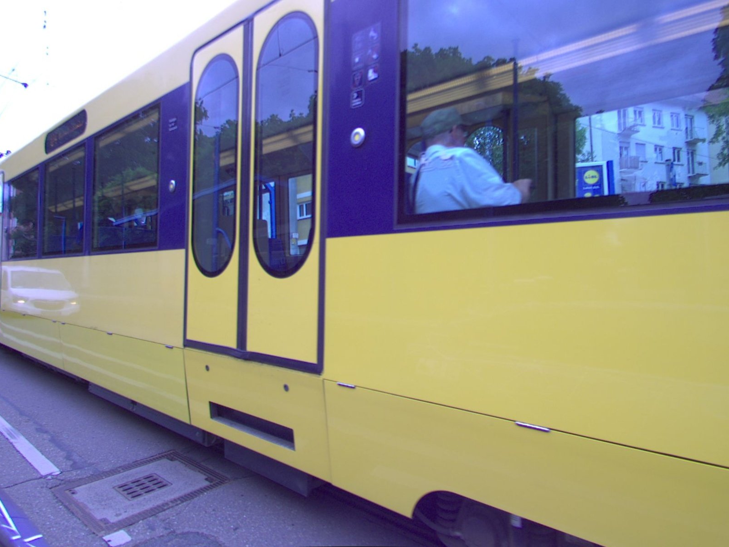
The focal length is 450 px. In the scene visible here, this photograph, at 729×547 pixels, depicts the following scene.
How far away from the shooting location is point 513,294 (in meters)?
1.71

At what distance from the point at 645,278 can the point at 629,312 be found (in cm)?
12

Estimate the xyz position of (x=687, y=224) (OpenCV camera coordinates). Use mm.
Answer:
(947, -138, 1351)

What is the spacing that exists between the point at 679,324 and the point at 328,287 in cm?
133

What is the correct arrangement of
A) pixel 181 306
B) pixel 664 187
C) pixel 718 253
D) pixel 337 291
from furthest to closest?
pixel 181 306 > pixel 337 291 > pixel 664 187 > pixel 718 253

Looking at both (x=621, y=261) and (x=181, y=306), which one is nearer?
(x=621, y=261)

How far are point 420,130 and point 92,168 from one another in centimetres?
400

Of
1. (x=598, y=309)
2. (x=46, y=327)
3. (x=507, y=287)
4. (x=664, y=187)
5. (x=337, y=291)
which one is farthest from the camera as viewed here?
(x=46, y=327)

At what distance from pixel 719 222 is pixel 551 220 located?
45 centimetres

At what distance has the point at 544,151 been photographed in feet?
5.01

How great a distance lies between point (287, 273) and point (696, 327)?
183 cm

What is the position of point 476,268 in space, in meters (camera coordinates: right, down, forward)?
(0.41, -0.02, 1.68)

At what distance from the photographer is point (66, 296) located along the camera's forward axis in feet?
15.8

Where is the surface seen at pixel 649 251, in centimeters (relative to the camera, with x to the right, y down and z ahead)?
(87, -6, 141)

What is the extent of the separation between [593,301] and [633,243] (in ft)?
0.71

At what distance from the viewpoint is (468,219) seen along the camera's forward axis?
173cm

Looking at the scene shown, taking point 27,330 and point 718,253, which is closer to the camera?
point 718,253

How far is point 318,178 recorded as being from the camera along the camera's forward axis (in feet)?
7.50

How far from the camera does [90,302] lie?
438cm

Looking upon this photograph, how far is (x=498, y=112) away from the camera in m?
1.61

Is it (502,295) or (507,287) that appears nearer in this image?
(502,295)

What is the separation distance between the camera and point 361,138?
2.01m

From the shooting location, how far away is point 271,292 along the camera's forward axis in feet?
8.00
